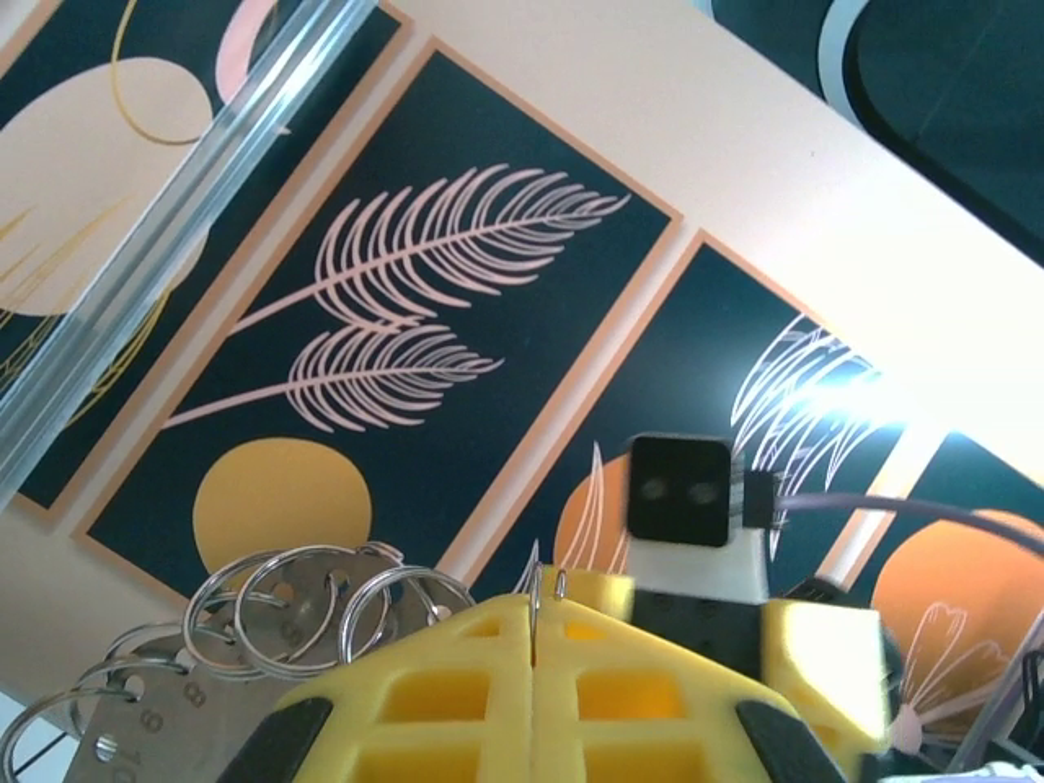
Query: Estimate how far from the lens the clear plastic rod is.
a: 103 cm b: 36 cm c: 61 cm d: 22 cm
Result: c
